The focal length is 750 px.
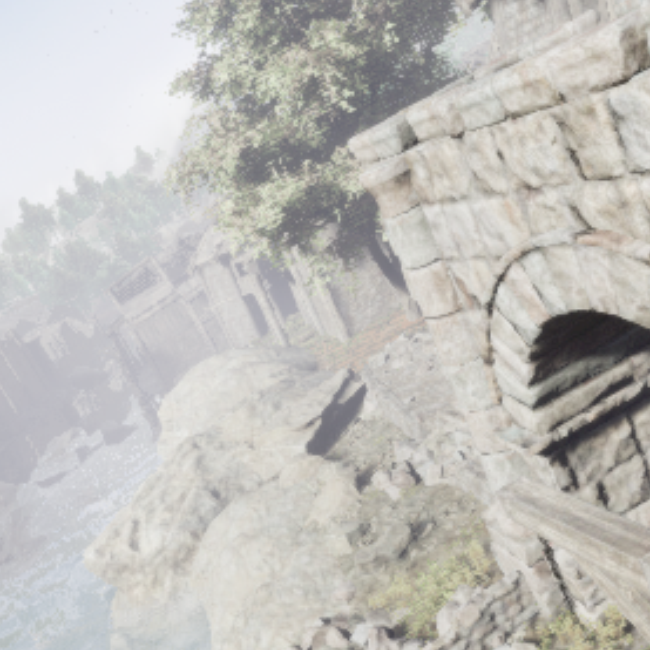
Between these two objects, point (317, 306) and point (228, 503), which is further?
point (317, 306)

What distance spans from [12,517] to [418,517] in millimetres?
33646

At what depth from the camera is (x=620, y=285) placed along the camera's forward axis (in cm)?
617

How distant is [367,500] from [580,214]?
1099 centimetres

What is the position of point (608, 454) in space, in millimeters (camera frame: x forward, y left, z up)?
(9201, -3339, -1607)

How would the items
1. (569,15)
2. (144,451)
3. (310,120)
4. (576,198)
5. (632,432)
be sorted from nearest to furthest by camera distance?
(576,198) → (632,432) → (569,15) → (310,120) → (144,451)

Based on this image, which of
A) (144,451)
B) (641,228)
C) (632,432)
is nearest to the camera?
(641,228)

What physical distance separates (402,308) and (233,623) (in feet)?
65.6

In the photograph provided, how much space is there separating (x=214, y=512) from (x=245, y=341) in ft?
95.0

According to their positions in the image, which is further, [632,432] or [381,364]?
[381,364]

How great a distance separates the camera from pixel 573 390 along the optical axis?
345 inches

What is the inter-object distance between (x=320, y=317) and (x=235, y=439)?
48.8 feet

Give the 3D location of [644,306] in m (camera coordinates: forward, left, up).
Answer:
(6.05, -2.35, 0.07)

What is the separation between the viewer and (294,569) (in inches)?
595

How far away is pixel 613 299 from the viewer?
635cm

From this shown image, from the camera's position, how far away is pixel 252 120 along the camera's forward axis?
27.1 meters

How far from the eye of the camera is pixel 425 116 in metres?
8.33

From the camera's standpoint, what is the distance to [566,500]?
3.91 m

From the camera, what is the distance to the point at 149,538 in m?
20.2

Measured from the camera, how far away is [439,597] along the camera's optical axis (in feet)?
38.4

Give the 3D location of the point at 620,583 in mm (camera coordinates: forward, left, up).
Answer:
(3591, -1409, -1254)

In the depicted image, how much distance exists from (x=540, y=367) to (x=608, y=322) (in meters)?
0.86

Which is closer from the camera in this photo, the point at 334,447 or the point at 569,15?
the point at 569,15
